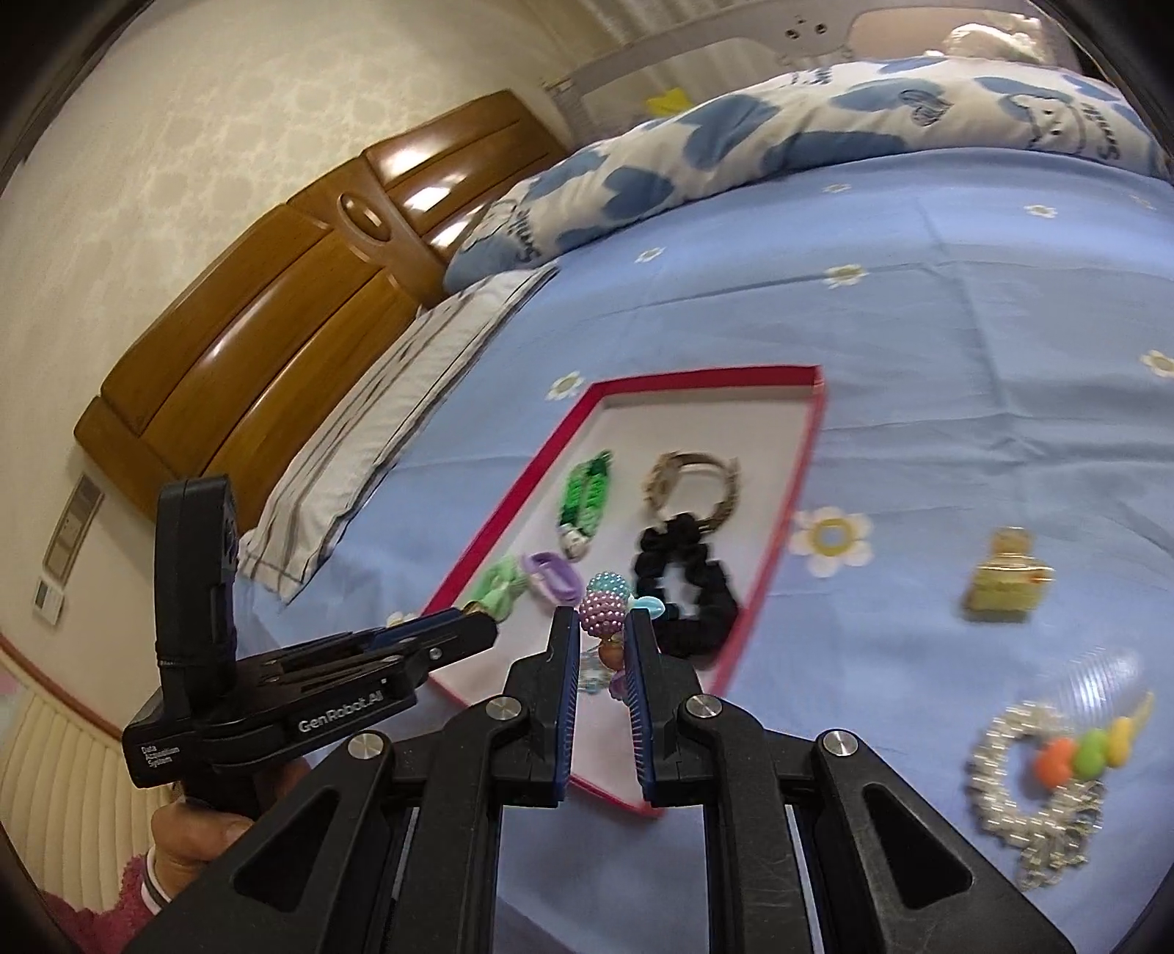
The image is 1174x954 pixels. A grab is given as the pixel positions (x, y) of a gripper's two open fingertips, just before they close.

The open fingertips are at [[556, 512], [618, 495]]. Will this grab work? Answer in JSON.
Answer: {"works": true}

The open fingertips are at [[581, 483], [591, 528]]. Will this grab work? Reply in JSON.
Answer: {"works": false, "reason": "too_narrow"}

